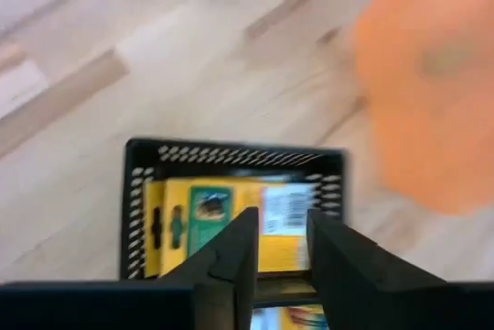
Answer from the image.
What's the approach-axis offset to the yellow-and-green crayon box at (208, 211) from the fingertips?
roughly 98 millimeters

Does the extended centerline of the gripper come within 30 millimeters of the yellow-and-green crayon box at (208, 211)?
nope

